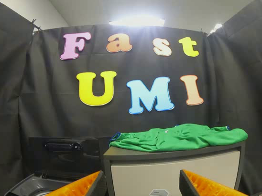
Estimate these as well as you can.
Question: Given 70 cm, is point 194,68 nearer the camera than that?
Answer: no

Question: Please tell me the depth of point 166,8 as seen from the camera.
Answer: approximately 227.8 cm

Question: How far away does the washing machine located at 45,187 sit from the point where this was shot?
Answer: approximately 52.1 cm

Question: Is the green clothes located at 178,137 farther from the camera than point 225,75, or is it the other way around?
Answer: point 225,75

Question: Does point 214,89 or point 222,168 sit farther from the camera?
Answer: point 214,89

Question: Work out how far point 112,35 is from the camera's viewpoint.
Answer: approximately 136.2 cm

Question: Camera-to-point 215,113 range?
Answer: approximately 117.8 cm

